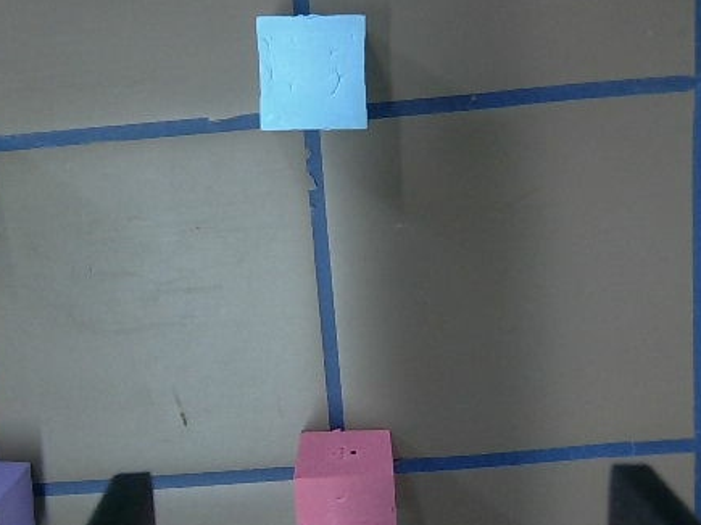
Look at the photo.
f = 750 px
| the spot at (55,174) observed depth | 0.464 m. |
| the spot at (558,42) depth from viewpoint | 0.449 m. |
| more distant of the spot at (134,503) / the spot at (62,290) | The spot at (62,290). |
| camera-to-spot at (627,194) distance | 0.470 m. |
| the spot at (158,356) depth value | 0.492 m. |
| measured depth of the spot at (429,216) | 0.472 m. |
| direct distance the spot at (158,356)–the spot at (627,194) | 0.317 m. |
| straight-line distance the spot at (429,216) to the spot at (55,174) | 0.238 m. |
